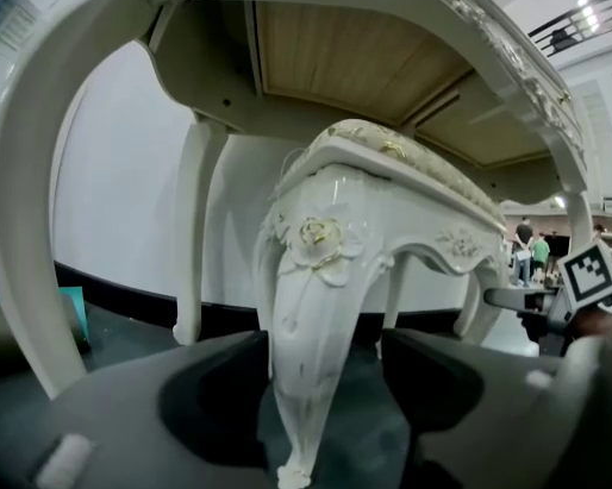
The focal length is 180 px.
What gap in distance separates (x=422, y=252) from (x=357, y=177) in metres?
0.087

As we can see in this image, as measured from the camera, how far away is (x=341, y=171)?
95 millimetres

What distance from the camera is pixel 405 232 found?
11.3 centimetres

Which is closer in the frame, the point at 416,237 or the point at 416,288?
the point at 416,237

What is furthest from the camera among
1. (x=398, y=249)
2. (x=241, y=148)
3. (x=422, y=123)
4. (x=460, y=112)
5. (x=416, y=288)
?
(x=416, y=288)

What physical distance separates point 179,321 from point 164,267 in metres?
0.161

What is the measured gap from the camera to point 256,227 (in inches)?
17.73

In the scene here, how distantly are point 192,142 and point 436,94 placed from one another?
0.481 metres

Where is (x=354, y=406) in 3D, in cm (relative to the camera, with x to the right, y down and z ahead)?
(9.3, 34.1, 29.1)

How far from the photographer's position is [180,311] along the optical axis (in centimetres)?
36.5

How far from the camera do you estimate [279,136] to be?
361 mm

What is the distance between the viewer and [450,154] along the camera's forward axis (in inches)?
15.11

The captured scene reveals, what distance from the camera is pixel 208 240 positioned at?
1.454ft

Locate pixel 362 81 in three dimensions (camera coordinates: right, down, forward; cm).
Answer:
(9.4, -29.4, 24.2)

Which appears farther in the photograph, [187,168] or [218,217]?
[218,217]

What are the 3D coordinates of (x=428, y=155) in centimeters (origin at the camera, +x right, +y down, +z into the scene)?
(9.2, -6.9, 11.0)

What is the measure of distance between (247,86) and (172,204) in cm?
34.3

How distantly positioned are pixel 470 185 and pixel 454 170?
1.46 inches

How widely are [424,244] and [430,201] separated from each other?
3.4 cm

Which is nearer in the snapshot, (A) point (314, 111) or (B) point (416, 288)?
(A) point (314, 111)

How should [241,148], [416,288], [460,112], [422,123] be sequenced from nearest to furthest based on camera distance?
[460,112] < [422,123] < [241,148] < [416,288]

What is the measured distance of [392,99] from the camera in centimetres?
26.6

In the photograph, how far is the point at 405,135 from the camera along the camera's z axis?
0.330 meters
